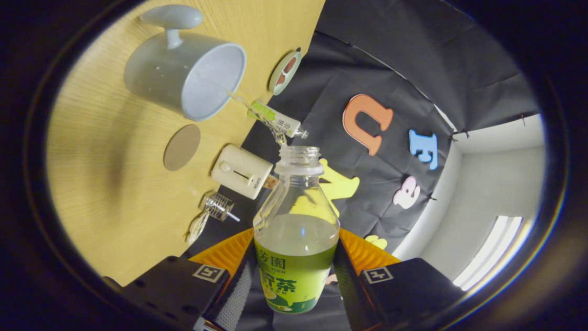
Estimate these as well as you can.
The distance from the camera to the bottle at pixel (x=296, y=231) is 9.5 cm.
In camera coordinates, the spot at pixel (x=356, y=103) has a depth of 78.0 cm.
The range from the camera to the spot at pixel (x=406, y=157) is 90.6 cm.
